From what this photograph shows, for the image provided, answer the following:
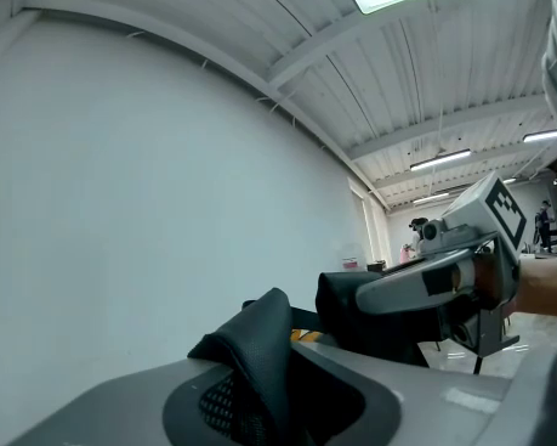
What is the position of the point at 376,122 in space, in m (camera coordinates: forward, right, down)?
(2.390, 1.401, -1.517)

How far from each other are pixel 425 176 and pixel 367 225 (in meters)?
2.159

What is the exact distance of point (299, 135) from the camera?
7.272 feet

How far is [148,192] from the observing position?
0.753 meters

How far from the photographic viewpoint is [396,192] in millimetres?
5068

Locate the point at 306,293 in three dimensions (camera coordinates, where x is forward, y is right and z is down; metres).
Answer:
(1.382, 0.225, 0.562)

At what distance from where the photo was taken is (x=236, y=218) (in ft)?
3.595

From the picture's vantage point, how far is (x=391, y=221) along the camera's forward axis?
5.432 metres

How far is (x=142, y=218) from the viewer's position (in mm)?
701

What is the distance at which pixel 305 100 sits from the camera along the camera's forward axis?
200.1cm

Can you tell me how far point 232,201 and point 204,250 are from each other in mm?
374

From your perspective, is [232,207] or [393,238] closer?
[232,207]

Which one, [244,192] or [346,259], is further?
[346,259]

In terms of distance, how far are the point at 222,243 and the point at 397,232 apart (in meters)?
5.917

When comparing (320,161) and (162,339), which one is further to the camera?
(320,161)

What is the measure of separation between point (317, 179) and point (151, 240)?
1932 millimetres

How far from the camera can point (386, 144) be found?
2.665 meters
